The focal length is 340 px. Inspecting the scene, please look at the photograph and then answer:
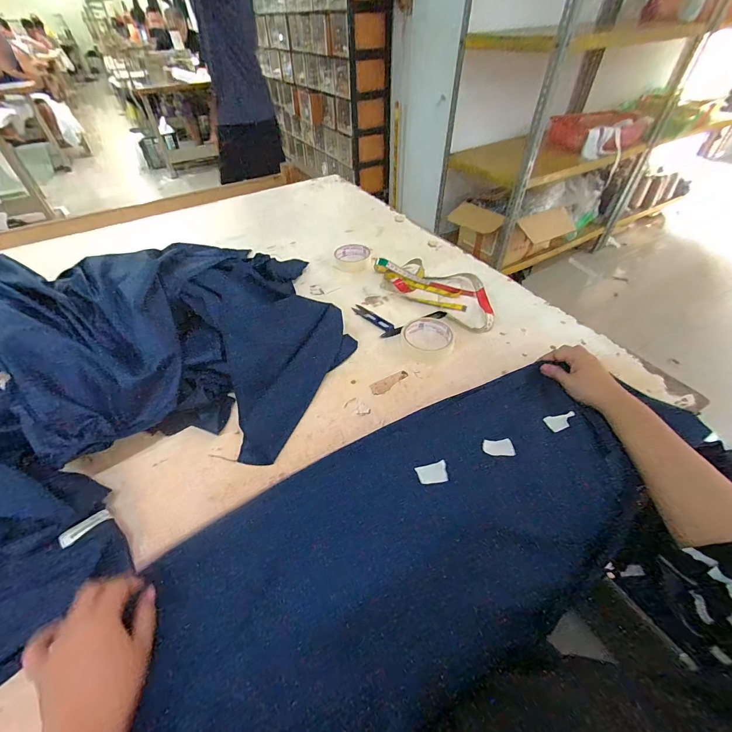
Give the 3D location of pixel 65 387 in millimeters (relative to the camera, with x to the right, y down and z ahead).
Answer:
(-361, 26, 409)

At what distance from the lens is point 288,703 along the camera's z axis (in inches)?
13.06

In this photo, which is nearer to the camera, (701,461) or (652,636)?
(652,636)

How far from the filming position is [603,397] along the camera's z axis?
0.446 metres

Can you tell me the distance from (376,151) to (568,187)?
1196 mm

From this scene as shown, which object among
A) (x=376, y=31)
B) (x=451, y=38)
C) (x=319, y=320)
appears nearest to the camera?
(x=319, y=320)

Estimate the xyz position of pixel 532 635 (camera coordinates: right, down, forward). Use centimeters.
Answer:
(17.0, 27.5, 34.9)

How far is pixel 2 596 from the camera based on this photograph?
0.326 m

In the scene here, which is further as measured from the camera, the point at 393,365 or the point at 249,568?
the point at 393,365

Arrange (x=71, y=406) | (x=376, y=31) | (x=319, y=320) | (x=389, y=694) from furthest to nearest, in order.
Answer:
(x=376, y=31) → (x=319, y=320) → (x=71, y=406) → (x=389, y=694)

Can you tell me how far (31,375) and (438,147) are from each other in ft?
6.485

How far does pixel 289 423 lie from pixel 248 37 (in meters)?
1.745

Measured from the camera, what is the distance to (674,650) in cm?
29.8

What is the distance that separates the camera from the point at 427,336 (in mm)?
597

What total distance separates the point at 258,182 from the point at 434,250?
0.932 m

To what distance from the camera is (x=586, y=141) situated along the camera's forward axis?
1.753 m

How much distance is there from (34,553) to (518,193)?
1.835m

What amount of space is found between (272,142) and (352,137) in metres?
0.679

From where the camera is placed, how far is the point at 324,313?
551 mm

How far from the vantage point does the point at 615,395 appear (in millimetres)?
440

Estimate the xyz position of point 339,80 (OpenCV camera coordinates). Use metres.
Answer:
(-0.156, -1.673, 2.001)

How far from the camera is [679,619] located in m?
0.307

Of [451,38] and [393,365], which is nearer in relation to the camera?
[393,365]
